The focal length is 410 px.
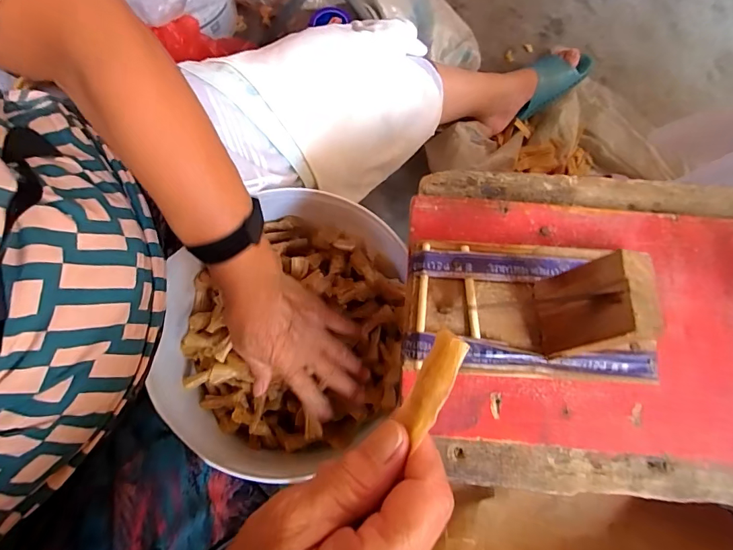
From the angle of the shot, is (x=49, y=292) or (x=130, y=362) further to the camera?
(x=130, y=362)

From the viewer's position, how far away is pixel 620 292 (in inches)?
8.11

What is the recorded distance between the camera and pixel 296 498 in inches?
6.45

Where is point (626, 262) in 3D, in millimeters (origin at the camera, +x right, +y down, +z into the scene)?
(128, -6, 203)

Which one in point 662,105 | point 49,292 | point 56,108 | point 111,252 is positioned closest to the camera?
point 49,292

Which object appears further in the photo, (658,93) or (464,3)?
(464,3)

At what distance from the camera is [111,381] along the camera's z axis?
31.5 cm

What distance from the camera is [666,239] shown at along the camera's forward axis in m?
0.301

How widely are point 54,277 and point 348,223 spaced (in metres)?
0.280

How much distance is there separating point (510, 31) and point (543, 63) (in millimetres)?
156

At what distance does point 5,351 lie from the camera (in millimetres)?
262

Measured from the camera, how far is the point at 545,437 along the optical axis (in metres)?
0.270

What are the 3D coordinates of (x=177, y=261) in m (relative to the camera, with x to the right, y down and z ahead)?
(-0.198, -0.014, 0.434)

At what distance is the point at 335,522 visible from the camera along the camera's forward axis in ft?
0.527

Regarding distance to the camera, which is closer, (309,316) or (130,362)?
(130,362)

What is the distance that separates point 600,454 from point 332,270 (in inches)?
11.86

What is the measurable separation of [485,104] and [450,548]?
0.661 m

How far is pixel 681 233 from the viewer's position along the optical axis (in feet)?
0.994

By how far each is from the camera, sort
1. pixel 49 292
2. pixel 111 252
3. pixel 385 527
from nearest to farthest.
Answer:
pixel 385 527, pixel 49 292, pixel 111 252

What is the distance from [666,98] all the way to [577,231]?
0.746 meters

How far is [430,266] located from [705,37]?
1023 millimetres

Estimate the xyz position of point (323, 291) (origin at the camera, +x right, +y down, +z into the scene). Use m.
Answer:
(-0.045, 0.018, 0.440)

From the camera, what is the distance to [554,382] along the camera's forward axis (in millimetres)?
277
